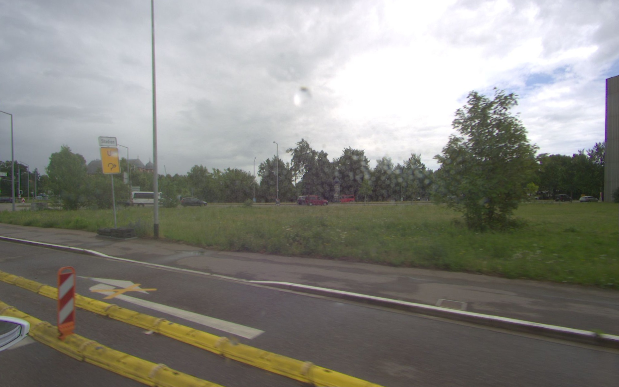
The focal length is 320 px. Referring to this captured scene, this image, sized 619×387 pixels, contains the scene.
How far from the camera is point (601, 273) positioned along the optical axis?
5.35 metres

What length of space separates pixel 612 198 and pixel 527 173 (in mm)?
71301

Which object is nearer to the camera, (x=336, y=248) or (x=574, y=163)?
(x=336, y=248)

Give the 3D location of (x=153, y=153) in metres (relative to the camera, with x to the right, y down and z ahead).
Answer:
(-5.28, -1.48, 10.68)

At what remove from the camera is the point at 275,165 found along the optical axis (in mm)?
73200

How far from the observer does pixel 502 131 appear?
11740 millimetres

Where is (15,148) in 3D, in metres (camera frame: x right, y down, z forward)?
(-30.25, -5.06, 32.50)

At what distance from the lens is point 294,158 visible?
51198 millimetres

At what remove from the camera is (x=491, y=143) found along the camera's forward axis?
12.8 m

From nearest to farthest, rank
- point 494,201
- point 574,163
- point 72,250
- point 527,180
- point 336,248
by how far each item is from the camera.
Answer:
point 336,248 → point 72,250 → point 527,180 → point 494,201 → point 574,163

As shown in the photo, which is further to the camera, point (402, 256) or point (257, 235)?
point (257, 235)

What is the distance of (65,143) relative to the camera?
29983mm

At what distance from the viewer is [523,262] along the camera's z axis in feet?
20.3

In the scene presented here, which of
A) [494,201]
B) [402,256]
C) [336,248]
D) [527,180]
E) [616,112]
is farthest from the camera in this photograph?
[616,112]

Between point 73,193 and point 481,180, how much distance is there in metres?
32.6

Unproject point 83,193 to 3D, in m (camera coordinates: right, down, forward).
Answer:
(-21.12, -0.53, 29.47)

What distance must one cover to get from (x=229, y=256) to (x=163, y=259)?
160 cm

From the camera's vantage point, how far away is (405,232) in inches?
449

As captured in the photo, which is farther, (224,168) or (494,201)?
(224,168)

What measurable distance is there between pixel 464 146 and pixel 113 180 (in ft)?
106

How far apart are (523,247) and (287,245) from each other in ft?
20.4

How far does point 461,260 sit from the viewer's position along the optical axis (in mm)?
6410

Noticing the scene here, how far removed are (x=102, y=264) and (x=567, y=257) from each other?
10.2 m
